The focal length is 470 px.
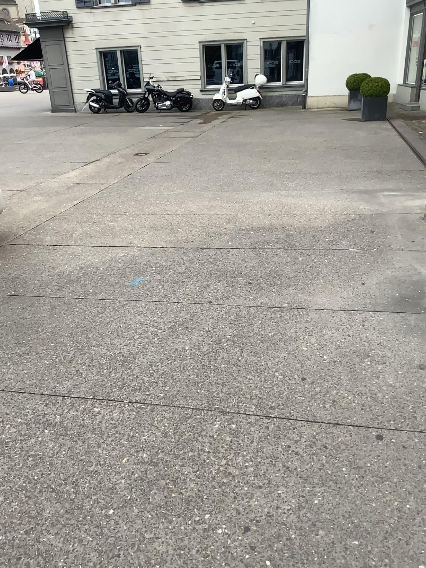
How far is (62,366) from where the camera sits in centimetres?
276

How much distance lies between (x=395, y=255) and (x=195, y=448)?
262 cm

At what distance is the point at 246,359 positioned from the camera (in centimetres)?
270

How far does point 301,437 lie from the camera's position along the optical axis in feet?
6.93

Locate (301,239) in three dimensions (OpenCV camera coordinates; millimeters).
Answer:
(843, -358, 4434)

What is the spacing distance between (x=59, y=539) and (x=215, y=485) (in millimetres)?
607

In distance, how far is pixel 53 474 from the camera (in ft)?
6.59

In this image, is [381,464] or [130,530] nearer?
[130,530]

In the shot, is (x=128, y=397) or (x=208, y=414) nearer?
(x=208, y=414)

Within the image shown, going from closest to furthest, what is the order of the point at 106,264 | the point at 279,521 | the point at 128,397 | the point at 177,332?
the point at 279,521 < the point at 128,397 < the point at 177,332 < the point at 106,264

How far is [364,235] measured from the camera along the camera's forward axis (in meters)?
4.42

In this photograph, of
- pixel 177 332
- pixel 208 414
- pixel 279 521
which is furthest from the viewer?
pixel 177 332

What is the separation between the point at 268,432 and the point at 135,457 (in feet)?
1.98

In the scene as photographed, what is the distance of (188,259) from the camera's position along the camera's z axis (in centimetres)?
419

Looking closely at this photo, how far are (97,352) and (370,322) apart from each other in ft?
5.61

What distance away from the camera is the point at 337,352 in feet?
8.84

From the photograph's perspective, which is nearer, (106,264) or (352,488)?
(352,488)

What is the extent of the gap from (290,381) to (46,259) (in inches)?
113

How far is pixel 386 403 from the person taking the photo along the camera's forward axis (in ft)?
7.43

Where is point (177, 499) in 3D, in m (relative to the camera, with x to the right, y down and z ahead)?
(-0.14, 0.87, 1.85)

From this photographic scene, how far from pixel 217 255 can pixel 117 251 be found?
993mm

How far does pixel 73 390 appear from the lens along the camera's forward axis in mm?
2537

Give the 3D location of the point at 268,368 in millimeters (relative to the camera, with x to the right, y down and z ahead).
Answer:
(312, 501, 2609)
